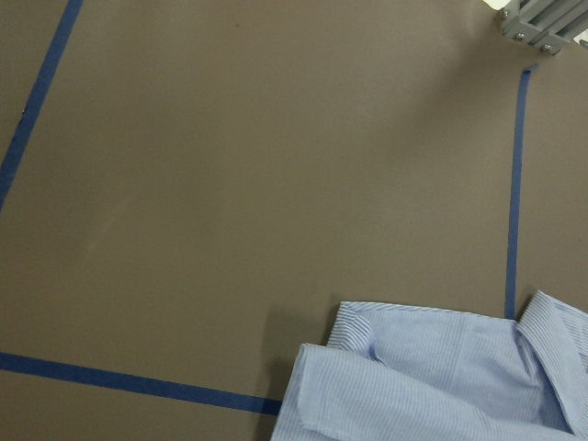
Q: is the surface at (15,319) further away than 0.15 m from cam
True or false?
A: True
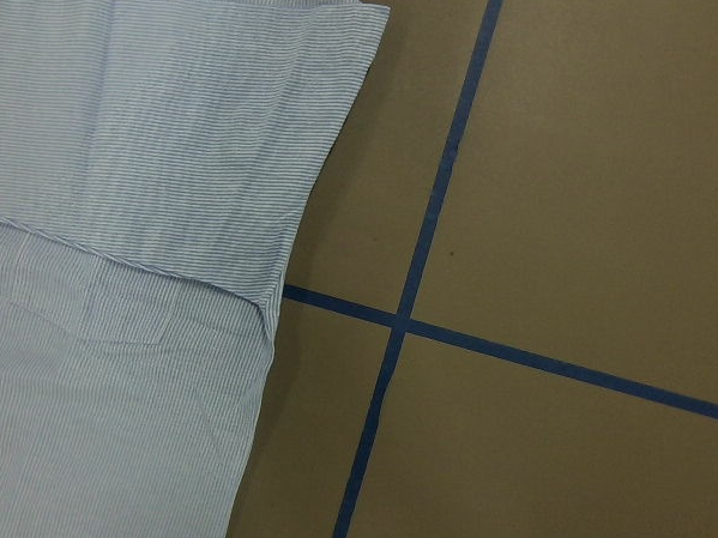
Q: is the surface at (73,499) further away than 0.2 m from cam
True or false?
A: True
